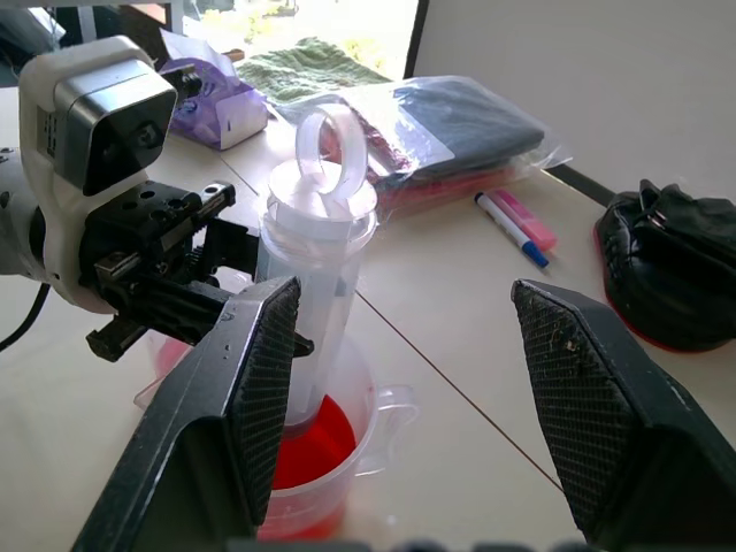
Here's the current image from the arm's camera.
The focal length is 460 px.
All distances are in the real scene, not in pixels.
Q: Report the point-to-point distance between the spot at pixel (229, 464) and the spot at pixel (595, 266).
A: About 50.7 centimetres, straight-line.
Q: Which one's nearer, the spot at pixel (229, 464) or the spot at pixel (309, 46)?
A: Closer: the spot at pixel (229, 464)
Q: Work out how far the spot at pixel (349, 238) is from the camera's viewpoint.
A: It's roughly 16.0 centimetres from the lens.
